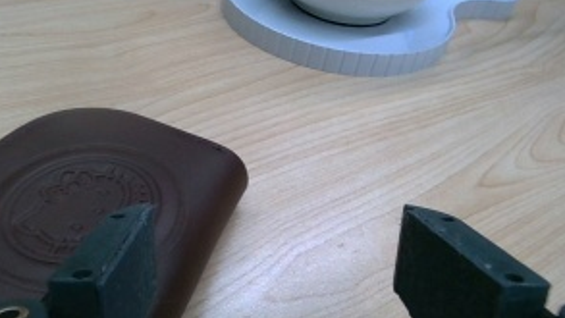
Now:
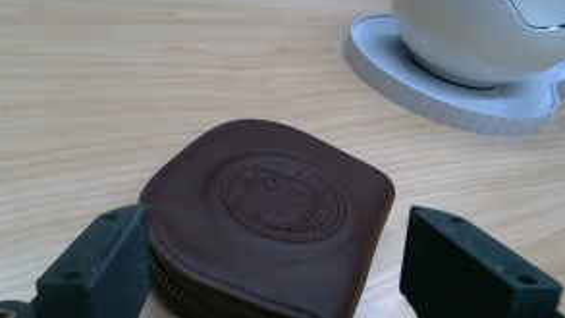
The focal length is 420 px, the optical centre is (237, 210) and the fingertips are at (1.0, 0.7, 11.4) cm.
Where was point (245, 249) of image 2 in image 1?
[15, 287]
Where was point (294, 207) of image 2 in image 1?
[94, 216]
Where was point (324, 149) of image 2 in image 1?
[155, 131]
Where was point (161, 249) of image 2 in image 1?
out of view
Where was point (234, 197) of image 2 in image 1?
[16, 219]
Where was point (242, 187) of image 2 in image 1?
[31, 203]
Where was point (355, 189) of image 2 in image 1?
[182, 176]
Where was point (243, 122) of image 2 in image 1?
[59, 114]
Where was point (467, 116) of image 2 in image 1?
[353, 60]
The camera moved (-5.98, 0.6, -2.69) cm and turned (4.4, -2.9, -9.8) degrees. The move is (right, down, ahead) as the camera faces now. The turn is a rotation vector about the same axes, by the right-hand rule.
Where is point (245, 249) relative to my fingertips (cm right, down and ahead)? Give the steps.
Same point in image 1: (15, 287)
Lens distortion: small
Corrected for the turn = (15, 287) rotated by (-4.4, 2.9, 9.8) degrees = (26, 281)
Shift in x = 26 - 245 = -219 px
Pixels from centre = 26 - 237 = -211 px
Depth = (focal length * move right - pixels from centre * move ahead) / shift = (420 * (-5.98) - (-211) * (-2.69)) / (-219) = (-2511.6 - 567.59) / (-219) = -3079.19 / (-219) = 14.1 cm
Right of the camera = (x - centre x) * depth / focal length = (245 - 237) * 14.1 / 420 = 0.3 cm
Down from the camera = (y - centre y) * depth / focal length = (249 - 210) * 14.1 / 420 = 1.3 cm
Offset = (right, down, depth) - fingertips = (0.3, 1.3, 14.1) - (1.0, 0.7, 11.4) = (-0.7, 0.6, 2.7) cm
Would the fingertips close on that exact spot? no
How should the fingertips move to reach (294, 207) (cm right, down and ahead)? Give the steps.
Same point in image 1: (94, 216)
Lens distortion: small
Corrected for the turn = (94, 216) rotated by (-4.4, 2.9, 9.8) degrees = (115, 226)
Shift in x = 115 - 294 = -179 px
Pixels from centre = 115 - 237 = -122 px
Depth = (focal length * move right - pixels from centre * move ahead) / shift = (420 * (-5.98) - (-122) * (-2.69)) / (-179) = (-2511.6 - 328.18) / (-179) = -2839.78 / (-179) = 15.9 cm
Right of the camera = (x - centre x) * depth / focal length = (294 - 237) * 15.9 / 420 = 2.2 cm
Down from the camera = (y - centre y) * depth / focal length = (207 - 210) * 15.9 / 420 = -0.1 cm
Offset = (right, down, depth) - fingertips = (2.2, -0.1, 15.9) - (1.0, 0.7, 11.4) = (1.2, -0.8, 4.5) cm
Would the fingertips close on that exact spot? no
